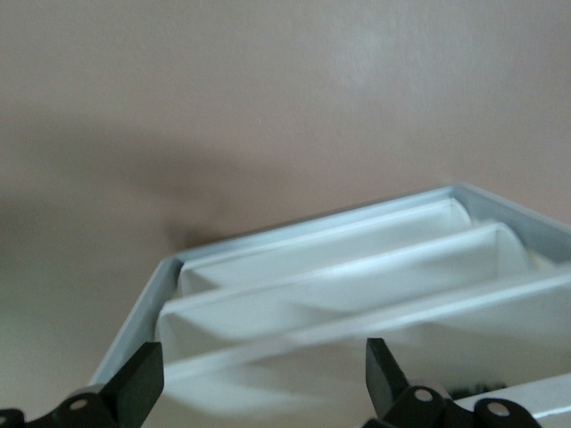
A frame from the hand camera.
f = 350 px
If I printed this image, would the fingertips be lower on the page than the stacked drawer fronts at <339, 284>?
Yes.

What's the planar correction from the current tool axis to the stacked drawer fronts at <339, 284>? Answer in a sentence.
It needs 4.5 centimeters right and 1.0 centimeters up.

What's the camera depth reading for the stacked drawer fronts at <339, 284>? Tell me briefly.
Roughly 23.8 centimeters.

